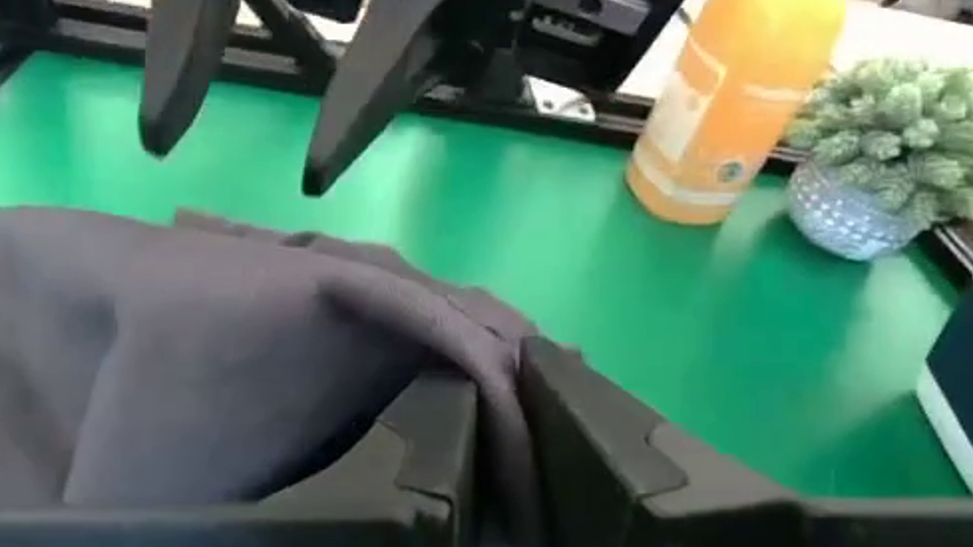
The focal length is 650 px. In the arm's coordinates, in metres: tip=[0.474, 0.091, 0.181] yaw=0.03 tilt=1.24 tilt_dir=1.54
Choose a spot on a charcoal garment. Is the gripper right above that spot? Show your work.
Charcoal garment: pixel (490, 335)
Where the gripper would land: (489, 381)
Offset right in the image ≈ -0.003 m
Offset up in the image ≈ -0.002 m
Image right, in the arm's axes = (cos(yaw), sin(yaw)) = (cos(0.03), sin(0.03)) = (1.000, 0.030)
Image up, in the arm's axes = (-sin(yaw), cos(yaw)) = (-0.030, 1.000)
Move = offset right * image right + offset up * image up = -0.003 * (1.000, 0.030) + (-0.002) * (-0.030, 1.000) = (-0.003, -0.002) m
Goal = tip + move = (0.474, 0.091) + (-0.003, -0.002) = (0.471, 0.089) m
Distance to move = sqrt((-0.003)^2 + (-0.002)^2) = 0.004 m
Lined up (within 0.02 m)? 0.004 < 0.02, so yes
